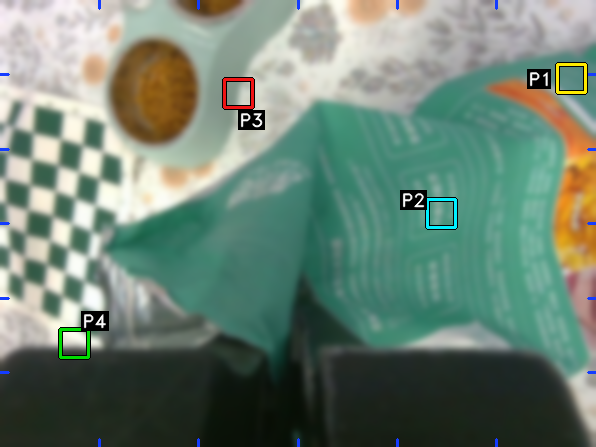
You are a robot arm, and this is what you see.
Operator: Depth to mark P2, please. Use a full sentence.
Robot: The estimated depth of mark P2 from the camera is 7.2 inches.
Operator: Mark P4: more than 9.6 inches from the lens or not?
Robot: yes
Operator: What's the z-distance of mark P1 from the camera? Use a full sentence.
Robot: The estimated depth of mark P1 from the camera is 10.0 inches.
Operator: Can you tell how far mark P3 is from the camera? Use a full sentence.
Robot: The depth at mark P3 is 18.0 inches.
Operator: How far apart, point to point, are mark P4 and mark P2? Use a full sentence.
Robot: Going straight from mark P4 to mark P2 covers 23.2 inches.
